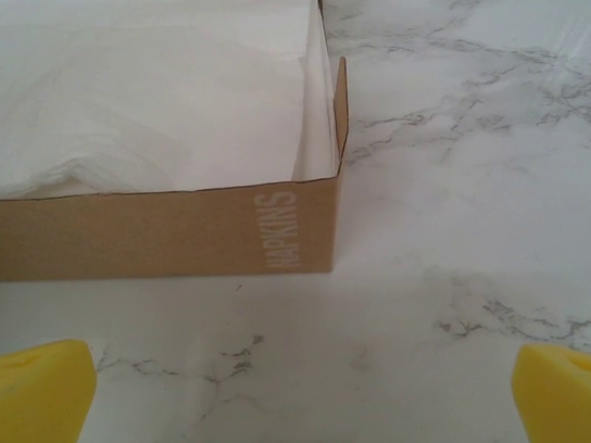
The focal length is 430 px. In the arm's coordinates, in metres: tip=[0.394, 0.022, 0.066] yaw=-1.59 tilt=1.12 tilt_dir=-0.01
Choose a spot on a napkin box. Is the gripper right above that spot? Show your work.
Napkin box: at (149, 228)
Where the gripper would land: (307, 415)
Gap right in the picture ~ -0.049 m
Gap up in the picture ~ 0.046 m
Picture right, in the arm's axes = (cos(yaw), sin(yaw)) = (cos(-1.59), sin(-1.59)) = (-0.019, -1.000)
Picture up, in the arm's axes = (-sin(yaw), cos(yaw)) = (1.000, -0.019)
Move = gap right * picture right + gap up * picture up = -0.049 * (-0.019, -1.000) + 0.046 * (1.000, -0.019) = (0.047, 0.048) m
New position = tip + move = (0.394, 0.022) + (0.047, 0.048) = (0.441, 0.070) m
Distance to move = sqrt(0.047**2 + 0.048**2) = 0.067 m
Lined up (within 0.02 m)? 0.067 >= 0.02, so no
